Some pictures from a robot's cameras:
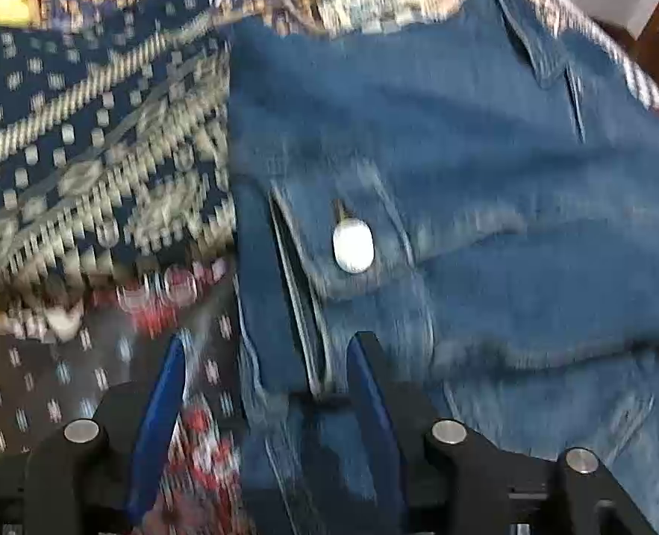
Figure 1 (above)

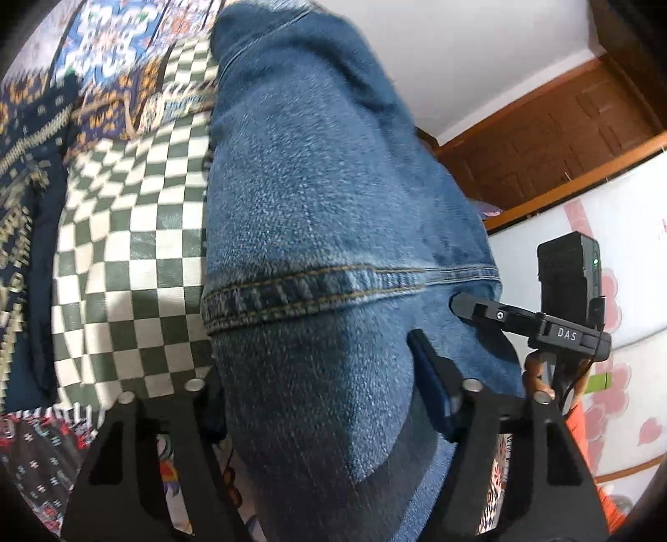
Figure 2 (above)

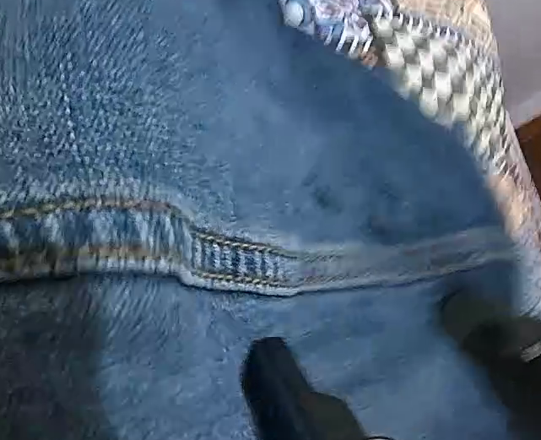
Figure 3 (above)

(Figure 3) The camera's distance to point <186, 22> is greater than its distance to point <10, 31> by 3.0cm.
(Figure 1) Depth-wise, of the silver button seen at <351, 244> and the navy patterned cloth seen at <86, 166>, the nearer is the silver button.
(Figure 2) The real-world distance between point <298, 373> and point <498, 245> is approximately 129.1cm.
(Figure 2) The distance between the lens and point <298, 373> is 7.3cm.
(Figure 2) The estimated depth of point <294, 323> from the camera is 7.5cm.
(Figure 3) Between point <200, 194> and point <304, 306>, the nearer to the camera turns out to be point <200, 194>.
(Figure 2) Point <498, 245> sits 106.4cm from the camera.
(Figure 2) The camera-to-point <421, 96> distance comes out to 142.3cm.
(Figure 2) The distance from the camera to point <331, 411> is 6.8cm.
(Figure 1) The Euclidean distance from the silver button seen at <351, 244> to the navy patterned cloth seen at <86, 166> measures 15.9cm.
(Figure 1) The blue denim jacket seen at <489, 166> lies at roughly 24.7cm from the camera.
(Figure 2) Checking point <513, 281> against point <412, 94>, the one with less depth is point <513, 281>.
